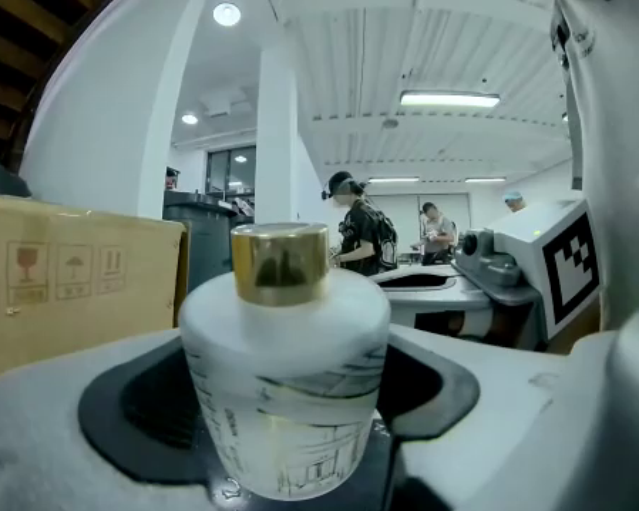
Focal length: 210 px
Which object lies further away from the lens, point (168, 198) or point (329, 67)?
Point (329, 67).
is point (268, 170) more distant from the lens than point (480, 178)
No.
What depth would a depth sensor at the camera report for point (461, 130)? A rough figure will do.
About 2.7 metres.
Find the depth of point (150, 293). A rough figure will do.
About 0.3 metres.
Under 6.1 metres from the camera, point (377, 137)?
Yes.
